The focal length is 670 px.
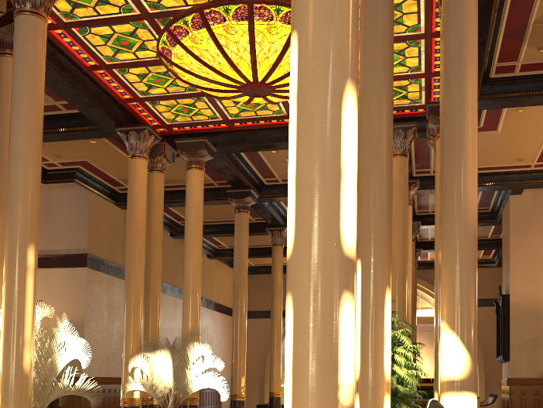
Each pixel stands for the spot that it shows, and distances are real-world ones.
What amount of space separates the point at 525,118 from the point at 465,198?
291 inches

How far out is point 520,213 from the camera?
16877 mm

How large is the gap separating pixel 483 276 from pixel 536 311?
1152 cm

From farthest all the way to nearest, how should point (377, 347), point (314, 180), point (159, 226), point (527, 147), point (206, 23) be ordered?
1. point (527, 147)
2. point (159, 226)
3. point (206, 23)
4. point (377, 347)
5. point (314, 180)

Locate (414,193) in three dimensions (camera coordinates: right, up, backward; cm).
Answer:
(336, 24, -1609)

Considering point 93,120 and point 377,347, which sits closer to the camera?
point 377,347

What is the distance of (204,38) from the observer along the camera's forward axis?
9.85m

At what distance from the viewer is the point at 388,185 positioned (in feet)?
22.4

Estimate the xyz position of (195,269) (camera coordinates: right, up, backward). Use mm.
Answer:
(-1457, -1261, -13014)

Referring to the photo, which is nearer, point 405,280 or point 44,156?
point 405,280

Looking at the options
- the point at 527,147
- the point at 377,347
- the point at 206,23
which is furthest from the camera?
the point at 527,147

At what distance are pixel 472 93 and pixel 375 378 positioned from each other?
2.92 m

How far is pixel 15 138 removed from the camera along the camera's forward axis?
7.88 m

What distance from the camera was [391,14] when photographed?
7.30 meters

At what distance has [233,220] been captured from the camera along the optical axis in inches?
833

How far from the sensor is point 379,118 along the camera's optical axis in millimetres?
6970

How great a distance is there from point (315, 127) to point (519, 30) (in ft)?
25.5

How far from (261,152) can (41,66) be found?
7404 millimetres

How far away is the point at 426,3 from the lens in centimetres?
945

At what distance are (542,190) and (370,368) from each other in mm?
12171

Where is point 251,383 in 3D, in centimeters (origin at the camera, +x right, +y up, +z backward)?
(-79, -772, -2846)

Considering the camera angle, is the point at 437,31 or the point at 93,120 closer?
the point at 437,31

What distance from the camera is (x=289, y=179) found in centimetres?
347
